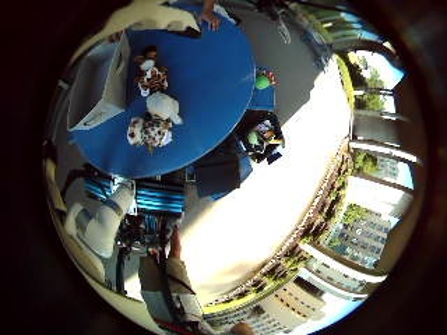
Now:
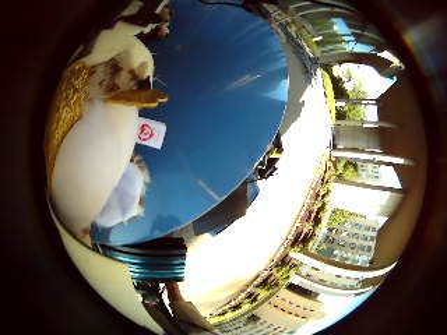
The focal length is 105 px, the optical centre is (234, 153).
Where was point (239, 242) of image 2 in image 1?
[245, 221]
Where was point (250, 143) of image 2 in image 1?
[216, 128]
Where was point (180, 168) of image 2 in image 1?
[181, 139]
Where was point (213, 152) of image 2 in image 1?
[195, 133]
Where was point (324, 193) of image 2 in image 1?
[340, 185]
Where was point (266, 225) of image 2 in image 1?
[273, 209]
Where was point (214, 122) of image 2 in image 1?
[195, 120]
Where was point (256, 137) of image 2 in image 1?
[220, 125]
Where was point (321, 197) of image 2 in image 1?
[337, 190]
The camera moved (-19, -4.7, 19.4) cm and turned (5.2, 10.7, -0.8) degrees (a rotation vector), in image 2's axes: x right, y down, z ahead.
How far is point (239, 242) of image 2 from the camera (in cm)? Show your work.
Same point in image 1: (245, 221)
Lens distortion: too large to triangulate
Depth by eye ≈ 130.5 cm
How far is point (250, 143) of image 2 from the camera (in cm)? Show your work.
Same point in image 1: (216, 128)
Lens distortion: small
Corrected for the turn = (216, 128) rotated by (-5.2, -10.7, 0.8) degrees = (196, 137)
Parallax in x = 196 − 250 = -54 px
Pixels from centre = 196 − 234 = -38 px
Depth = (focal length × move right − pixels from centre × move ahead) ÷ parallax = (105 × (-19) − (-38) × 19.4) ÷ (-54) = (-1995 − (-737.2)) ÷ (-54) = -1257.8 ÷ (-54) = 23.3 cm
